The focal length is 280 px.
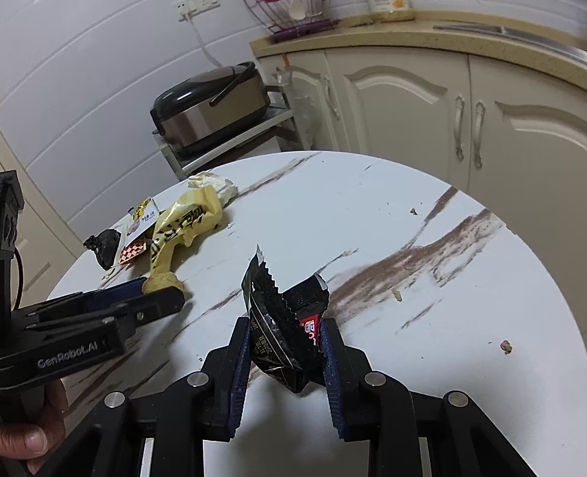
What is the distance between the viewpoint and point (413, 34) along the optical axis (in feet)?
1.296

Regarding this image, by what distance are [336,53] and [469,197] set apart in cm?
63.4

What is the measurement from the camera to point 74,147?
2.538 ft

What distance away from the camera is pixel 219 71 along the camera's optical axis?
71.3 centimetres

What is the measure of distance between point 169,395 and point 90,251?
0.375 metres

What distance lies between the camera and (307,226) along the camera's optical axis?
0.216 m

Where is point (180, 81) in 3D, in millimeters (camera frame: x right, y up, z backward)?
(-419, 605, -878)

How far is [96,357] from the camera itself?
0.119 meters

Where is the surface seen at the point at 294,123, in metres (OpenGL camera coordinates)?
(0.007, 0.393, -0.899)

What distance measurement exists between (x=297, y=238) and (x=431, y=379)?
0.446 feet

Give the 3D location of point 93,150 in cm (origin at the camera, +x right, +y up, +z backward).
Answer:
(-75.2, 34.9, -82.4)

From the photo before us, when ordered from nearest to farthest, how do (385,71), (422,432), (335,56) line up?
1. (422,432)
2. (385,71)
3. (335,56)

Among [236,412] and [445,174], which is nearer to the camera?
[236,412]

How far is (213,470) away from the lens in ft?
0.337

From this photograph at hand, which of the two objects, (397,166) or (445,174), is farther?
(445,174)

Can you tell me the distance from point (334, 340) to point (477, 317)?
0.089 meters

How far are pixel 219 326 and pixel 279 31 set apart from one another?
1.125m

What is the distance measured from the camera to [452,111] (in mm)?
454

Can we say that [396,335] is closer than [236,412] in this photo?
No

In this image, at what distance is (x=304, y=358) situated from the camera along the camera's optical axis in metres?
0.105

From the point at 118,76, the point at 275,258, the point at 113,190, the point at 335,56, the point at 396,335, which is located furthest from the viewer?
the point at 113,190

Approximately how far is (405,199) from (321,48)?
0.669 metres

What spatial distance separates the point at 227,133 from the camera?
79.5 cm
